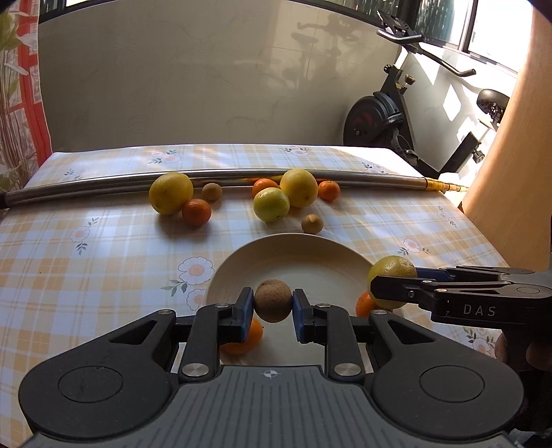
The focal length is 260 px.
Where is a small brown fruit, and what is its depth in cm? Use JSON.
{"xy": [273, 304], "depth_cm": 13.8}
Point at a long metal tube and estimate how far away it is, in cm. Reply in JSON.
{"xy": [227, 177], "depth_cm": 38.4}
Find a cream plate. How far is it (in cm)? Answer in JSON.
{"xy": [317, 265], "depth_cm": 30.0}
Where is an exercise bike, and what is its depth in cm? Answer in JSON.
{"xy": [378, 122], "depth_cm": 118.1}
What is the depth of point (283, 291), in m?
0.14
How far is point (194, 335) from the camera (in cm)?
8.0
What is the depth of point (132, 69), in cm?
102.7
